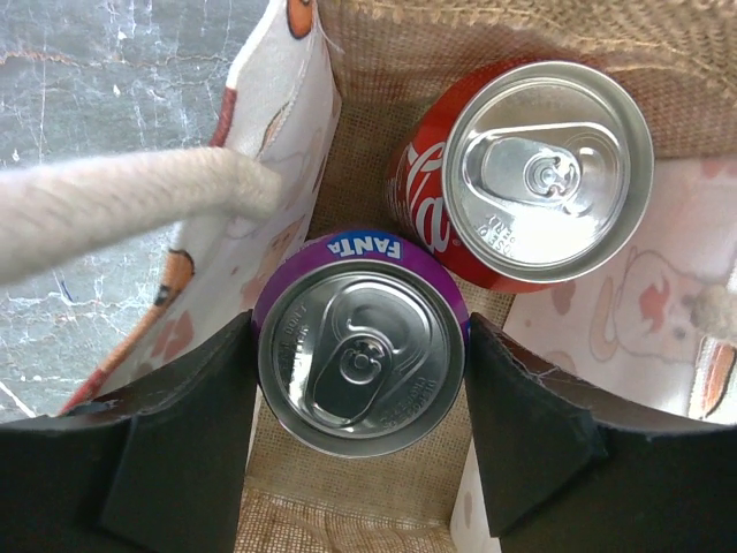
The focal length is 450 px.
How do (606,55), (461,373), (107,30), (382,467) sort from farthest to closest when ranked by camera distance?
(382,467) > (107,30) > (461,373) > (606,55)

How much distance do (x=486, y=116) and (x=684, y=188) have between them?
6.4 centimetres

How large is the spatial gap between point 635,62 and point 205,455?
0.122m

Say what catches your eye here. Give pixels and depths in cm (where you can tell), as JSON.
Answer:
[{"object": "red cola can", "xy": [541, 174], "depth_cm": 11.1}, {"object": "cream rope handle", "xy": [127, 213]}, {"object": "bag", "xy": [381, 70], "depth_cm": 14.1}, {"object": "purple Fanta can", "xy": [359, 355], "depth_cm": 11.7}]

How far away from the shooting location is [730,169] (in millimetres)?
113

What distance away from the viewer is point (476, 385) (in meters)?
0.127

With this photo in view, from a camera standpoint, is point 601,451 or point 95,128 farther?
point 95,128

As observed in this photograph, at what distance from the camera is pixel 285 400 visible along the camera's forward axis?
0.119 m

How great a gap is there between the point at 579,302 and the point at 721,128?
85 mm

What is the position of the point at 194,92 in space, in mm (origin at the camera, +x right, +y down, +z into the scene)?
(-82, -87, 210)

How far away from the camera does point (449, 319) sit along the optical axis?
11.7cm

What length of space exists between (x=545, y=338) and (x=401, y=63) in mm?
128

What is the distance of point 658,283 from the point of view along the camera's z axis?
0.129m

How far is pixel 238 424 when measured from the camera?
4.51 inches

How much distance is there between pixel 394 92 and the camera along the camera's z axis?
17.2cm

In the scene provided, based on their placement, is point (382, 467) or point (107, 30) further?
point (382, 467)

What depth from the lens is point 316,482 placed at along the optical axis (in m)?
0.243

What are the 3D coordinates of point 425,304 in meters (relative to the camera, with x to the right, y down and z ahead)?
(0.015, 0.007, 0.116)
